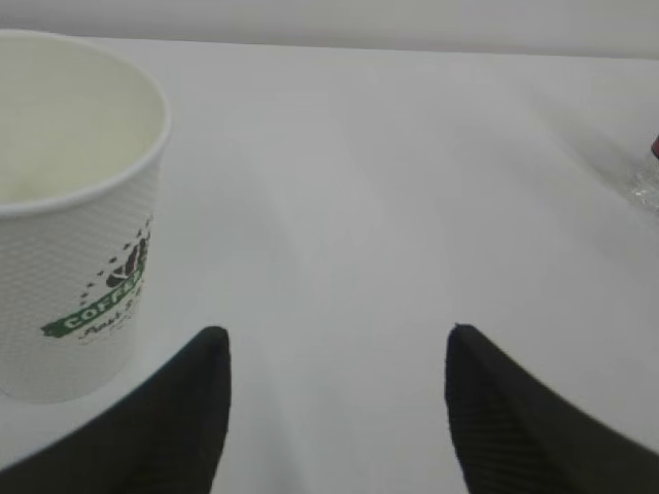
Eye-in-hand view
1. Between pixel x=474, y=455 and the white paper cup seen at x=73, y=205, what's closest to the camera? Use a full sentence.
The nearer to the camera, of pixel x=474, y=455 and the white paper cup seen at x=73, y=205, is pixel x=474, y=455.
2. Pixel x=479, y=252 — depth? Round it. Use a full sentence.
The range from the camera to pixel x=479, y=252 is 31cm.
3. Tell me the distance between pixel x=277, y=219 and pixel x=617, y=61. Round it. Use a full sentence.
Going straight from pixel x=277, y=219 to pixel x=617, y=61 covers 54cm.
